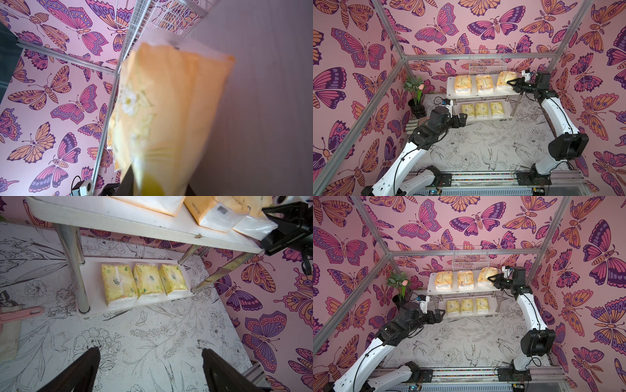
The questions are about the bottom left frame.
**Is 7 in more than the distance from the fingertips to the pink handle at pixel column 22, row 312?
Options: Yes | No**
No

